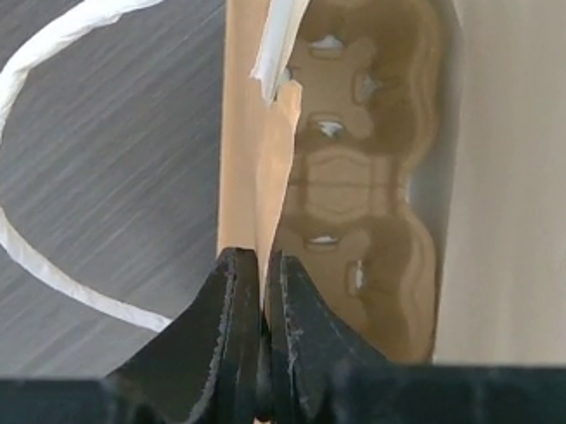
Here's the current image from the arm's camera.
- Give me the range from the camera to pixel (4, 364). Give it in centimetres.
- 42.5 centimetres
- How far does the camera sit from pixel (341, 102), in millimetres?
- 341 millimetres
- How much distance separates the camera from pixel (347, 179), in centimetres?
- 34.1 centimetres
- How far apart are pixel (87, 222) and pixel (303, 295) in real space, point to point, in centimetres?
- 33.1 centimetres
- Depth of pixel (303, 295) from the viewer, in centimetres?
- 11.5 centimetres
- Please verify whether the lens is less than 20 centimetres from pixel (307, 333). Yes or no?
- yes
